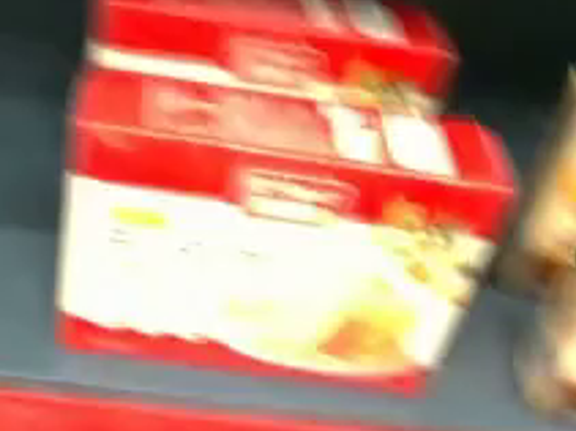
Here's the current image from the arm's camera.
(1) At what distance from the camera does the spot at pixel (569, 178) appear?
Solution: ~544 mm
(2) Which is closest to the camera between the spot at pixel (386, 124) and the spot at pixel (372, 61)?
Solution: The spot at pixel (386, 124)
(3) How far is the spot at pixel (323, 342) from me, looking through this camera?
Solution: ~474 mm
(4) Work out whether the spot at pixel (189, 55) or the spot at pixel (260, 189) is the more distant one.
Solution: The spot at pixel (189, 55)
